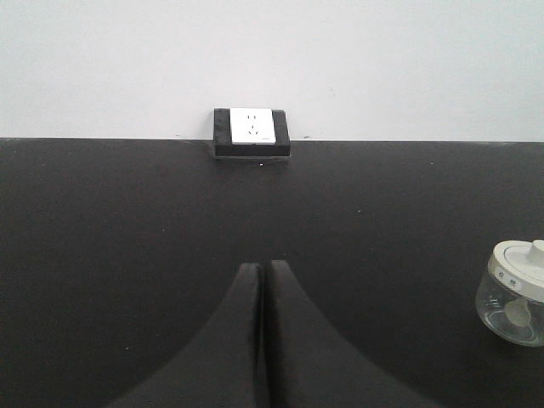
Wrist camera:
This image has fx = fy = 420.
Can you tell how far point <127, 19> is from the camera? -> It's roughly 29.5 inches from the lens.
If I drew a straight line from the glassware located at <514, 291> to point <351, 59>, how long would it be? -> roughly 22.9 inches
Is the glassware located at <514, 291> or point <144, 62> the nearer one? -> the glassware located at <514, 291>
